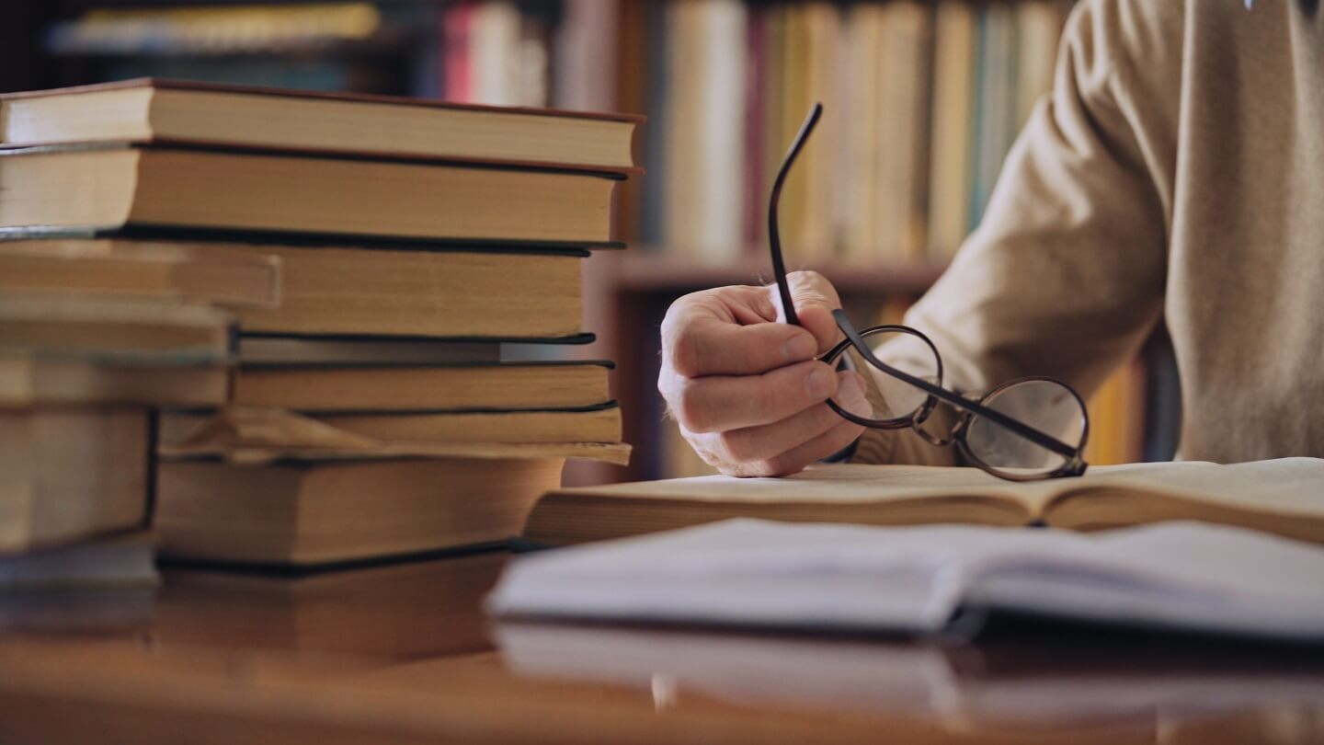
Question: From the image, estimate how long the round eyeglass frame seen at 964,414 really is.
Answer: 13.1 cm

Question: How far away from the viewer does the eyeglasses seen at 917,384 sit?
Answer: 98.2 cm

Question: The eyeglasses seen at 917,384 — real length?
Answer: 18.3 cm

